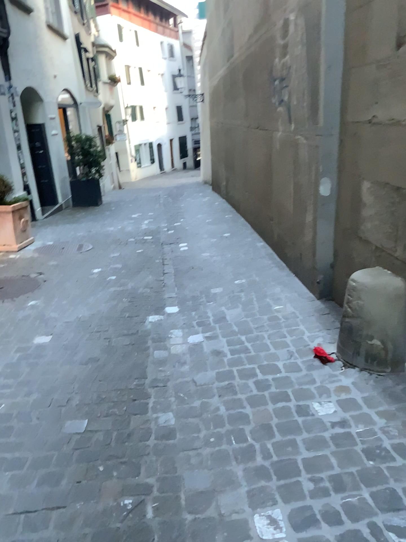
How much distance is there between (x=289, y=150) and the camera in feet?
12.7

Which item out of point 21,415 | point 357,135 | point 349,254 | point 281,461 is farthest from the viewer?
point 349,254

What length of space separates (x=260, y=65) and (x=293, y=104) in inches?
64.6

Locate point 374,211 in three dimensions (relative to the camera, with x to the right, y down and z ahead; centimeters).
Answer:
(97, -30, 253)

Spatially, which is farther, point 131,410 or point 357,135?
point 357,135

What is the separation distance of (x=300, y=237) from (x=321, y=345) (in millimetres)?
1205

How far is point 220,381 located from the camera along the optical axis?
231cm

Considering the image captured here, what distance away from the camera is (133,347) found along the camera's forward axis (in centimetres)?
274

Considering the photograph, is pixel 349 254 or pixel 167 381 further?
pixel 349 254

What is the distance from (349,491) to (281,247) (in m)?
3.01

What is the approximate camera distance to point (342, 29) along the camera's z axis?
2.70m

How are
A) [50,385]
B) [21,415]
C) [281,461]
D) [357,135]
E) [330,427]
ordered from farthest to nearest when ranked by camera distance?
[357,135]
[50,385]
[21,415]
[330,427]
[281,461]

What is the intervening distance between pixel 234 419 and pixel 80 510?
2.41 feet

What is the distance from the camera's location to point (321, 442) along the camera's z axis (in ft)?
5.88

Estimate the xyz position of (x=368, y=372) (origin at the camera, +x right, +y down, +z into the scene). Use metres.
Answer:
(0.83, 0.54, 2.25)

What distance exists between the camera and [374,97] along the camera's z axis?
7.89ft

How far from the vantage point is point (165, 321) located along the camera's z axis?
3.09 metres

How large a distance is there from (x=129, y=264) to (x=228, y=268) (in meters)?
1.05

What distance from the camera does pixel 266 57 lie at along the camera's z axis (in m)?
4.64

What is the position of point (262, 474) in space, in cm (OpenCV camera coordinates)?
(22, 77, 166)

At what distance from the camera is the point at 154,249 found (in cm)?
495

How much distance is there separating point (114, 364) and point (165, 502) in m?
1.07

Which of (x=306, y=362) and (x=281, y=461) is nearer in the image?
(x=281, y=461)
